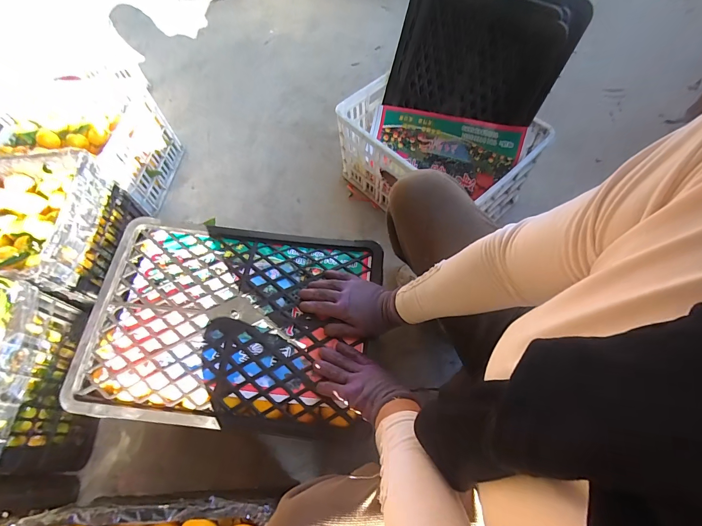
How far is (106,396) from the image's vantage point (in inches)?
21.56

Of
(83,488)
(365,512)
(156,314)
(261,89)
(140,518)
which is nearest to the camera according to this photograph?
(365,512)

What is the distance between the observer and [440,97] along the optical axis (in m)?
0.898

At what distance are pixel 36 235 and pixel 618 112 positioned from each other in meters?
1.853

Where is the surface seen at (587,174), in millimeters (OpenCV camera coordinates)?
(789, -295, 1129)

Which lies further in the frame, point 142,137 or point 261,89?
point 261,89

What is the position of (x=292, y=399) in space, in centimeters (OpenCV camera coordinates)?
(-9.3, 21.5, 53.4)

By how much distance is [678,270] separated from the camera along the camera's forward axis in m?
0.182

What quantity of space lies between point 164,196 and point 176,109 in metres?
0.468

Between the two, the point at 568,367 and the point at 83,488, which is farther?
the point at 83,488

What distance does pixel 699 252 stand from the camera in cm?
17.3

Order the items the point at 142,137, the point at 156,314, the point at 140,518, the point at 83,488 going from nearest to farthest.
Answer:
the point at 140,518
the point at 156,314
the point at 83,488
the point at 142,137

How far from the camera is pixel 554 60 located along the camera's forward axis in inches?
29.32

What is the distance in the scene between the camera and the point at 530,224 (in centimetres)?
34.0

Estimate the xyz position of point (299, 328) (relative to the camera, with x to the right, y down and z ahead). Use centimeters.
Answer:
(-8.9, 11.2, 58.1)

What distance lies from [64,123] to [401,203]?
1.236 meters

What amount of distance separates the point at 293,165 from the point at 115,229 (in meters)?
0.574

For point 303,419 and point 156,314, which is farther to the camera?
point 156,314

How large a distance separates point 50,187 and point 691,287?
3.975 feet

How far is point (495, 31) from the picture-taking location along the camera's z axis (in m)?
0.765

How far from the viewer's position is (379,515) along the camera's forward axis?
14.02 inches

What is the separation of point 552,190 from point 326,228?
0.765 m

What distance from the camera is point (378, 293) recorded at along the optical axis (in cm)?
56.7
